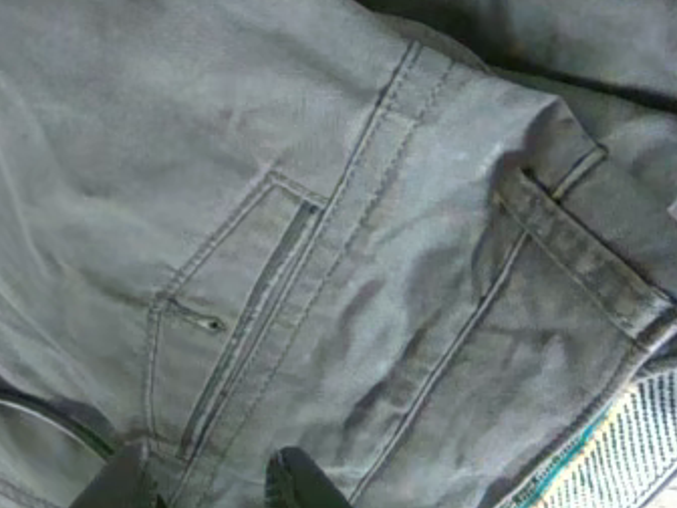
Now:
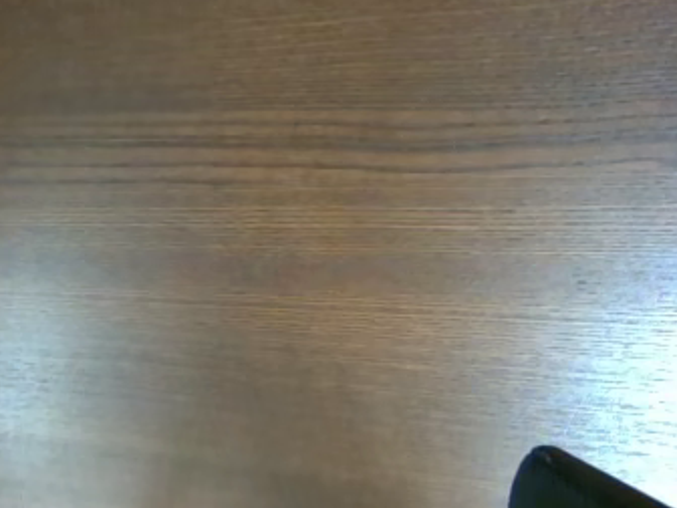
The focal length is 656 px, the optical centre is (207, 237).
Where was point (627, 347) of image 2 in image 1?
out of view
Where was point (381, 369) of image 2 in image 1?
out of view
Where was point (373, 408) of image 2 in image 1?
out of view
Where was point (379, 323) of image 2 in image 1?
out of view
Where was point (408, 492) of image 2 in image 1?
out of view
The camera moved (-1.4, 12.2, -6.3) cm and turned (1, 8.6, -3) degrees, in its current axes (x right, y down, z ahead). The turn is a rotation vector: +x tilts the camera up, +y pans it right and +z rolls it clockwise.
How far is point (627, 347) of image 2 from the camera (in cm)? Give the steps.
In image 1: out of view, so can't triangulate
Estimated depth: about 30.4 cm
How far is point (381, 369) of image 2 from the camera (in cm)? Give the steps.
In image 1: out of view, so can't triangulate
Estimated depth: about 34.5 cm
